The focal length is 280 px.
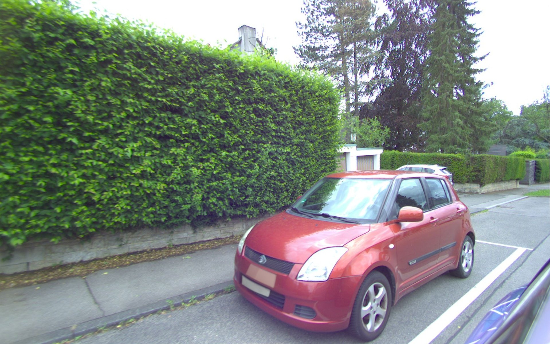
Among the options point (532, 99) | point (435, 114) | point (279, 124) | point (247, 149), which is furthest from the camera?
point (532, 99)

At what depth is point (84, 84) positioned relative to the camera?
373cm

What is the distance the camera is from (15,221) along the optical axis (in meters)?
3.30

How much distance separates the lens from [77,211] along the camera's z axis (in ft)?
12.2

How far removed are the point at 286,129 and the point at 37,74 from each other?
405 centimetres

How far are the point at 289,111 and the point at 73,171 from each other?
3.95 meters

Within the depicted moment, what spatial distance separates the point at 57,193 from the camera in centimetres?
352

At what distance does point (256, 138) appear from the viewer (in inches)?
219

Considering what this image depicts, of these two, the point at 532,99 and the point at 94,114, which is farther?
the point at 532,99

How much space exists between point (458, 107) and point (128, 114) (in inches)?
824

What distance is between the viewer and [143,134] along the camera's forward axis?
4294 mm

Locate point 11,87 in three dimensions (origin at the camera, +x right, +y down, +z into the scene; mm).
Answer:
(-2951, -888, 3234)

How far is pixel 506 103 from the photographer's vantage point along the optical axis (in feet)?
216

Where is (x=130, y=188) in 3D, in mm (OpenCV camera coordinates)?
(-2052, 281, 4139)

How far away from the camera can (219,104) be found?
4943mm

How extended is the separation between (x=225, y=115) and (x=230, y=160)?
796 millimetres

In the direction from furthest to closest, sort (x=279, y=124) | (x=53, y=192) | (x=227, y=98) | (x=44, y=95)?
(x=279, y=124), (x=227, y=98), (x=53, y=192), (x=44, y=95)

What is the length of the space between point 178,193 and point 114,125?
1.36 metres

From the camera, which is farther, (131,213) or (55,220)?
(131,213)

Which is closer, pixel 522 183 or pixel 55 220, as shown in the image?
pixel 55 220

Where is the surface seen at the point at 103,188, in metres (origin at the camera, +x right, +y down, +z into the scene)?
(-2.32, 0.27, 3.94)

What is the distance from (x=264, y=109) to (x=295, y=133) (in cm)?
91

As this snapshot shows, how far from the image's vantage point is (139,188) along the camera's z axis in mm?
4184
